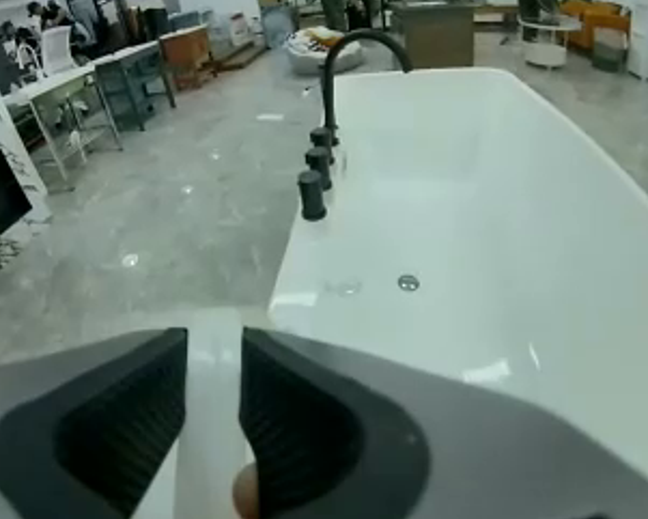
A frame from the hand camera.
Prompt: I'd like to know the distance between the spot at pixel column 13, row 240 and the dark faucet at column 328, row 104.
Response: roughly 1.84 metres

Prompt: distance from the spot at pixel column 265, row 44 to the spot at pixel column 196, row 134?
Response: roughly 3.76 metres

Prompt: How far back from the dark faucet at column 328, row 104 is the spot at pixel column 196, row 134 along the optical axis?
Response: roughly 1.61 metres

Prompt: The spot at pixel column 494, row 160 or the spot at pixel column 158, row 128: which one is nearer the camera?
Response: the spot at pixel column 494, row 160

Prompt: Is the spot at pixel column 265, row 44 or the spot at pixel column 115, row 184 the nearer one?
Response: the spot at pixel column 115, row 184

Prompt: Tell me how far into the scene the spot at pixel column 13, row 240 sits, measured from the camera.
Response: roughly 1.30 metres

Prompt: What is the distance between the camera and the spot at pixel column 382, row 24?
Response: roughly 4.52 metres

